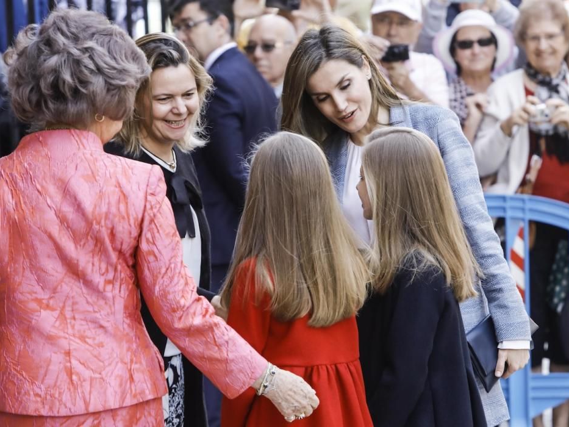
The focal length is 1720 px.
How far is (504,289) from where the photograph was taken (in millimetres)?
5521

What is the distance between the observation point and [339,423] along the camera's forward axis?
4.86 m

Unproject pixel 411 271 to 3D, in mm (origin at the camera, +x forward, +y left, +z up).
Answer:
(4966, -366, -168)

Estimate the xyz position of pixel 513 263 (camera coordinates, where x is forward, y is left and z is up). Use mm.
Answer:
(8862, -1182, -259)

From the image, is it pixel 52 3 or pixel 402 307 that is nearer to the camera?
pixel 402 307

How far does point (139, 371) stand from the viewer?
4210mm

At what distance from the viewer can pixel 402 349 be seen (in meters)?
4.88

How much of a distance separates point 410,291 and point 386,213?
34cm

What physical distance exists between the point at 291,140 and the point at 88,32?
0.92 metres

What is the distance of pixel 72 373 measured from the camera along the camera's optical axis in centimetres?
403

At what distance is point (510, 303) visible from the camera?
5.48 metres

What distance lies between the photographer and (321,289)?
4.82 meters

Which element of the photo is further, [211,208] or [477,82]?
[477,82]

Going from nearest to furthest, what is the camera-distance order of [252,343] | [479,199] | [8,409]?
[8,409] → [252,343] → [479,199]

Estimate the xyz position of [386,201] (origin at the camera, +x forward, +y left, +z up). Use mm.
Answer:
(5165, -308, 36)

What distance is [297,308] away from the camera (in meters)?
4.75

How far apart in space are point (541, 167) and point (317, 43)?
390 centimetres

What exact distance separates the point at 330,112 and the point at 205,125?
50.7 inches

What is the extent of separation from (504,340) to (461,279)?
0.48m

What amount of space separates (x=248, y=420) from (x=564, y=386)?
4.21 metres

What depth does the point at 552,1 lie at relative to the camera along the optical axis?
9910 mm

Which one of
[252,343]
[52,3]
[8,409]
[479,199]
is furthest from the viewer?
[52,3]

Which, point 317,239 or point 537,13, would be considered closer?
point 317,239
